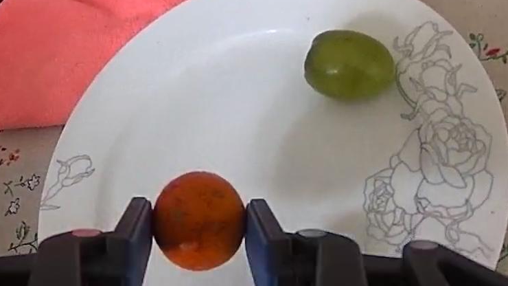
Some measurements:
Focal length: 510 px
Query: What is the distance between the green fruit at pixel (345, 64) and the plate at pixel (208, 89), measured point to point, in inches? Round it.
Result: 3 inches
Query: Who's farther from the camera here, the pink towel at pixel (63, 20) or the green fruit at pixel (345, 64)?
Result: the pink towel
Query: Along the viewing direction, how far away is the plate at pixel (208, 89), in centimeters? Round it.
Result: 24 centimeters
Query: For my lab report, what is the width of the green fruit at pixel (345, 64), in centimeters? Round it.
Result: 3 centimeters
